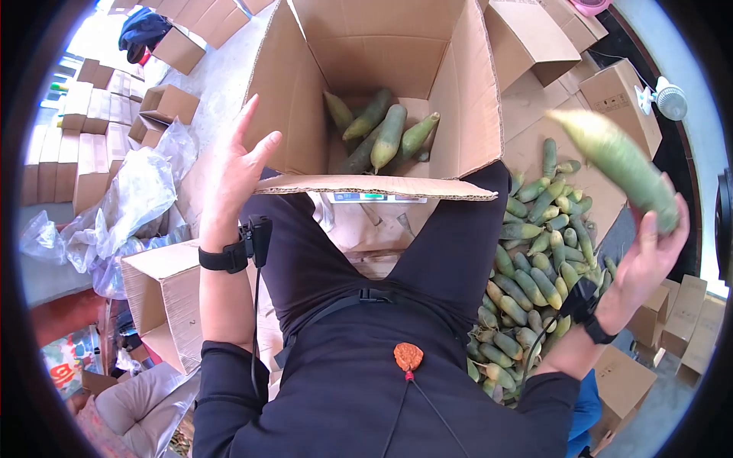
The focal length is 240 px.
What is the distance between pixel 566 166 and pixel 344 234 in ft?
3.15

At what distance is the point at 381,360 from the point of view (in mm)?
239

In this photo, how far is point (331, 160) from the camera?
0.70 metres

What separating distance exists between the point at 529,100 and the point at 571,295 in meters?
0.93

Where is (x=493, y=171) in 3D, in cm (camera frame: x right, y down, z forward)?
(20.7, -10.1, 37.5)

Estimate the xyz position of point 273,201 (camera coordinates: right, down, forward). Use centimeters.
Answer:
(-18.4, -4.9, 38.5)

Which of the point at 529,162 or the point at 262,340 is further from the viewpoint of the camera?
the point at 262,340

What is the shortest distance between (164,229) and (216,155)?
1261mm

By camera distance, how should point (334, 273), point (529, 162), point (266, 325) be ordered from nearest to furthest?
point (334, 273), point (529, 162), point (266, 325)

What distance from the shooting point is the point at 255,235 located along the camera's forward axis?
0.900ft

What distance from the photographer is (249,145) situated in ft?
0.83

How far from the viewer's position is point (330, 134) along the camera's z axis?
26.78 inches

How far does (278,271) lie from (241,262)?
15.1cm

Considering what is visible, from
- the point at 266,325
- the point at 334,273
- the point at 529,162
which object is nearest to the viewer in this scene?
the point at 334,273

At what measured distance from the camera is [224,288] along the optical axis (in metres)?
0.22

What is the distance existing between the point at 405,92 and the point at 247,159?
57.9 cm

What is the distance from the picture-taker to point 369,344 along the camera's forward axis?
273mm

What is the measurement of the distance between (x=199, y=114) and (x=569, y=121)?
4.699 feet

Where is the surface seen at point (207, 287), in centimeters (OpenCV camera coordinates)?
(-20.5, 7.1, 22.2)

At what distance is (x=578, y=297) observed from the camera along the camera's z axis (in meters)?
0.21

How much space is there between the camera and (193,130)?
824 mm
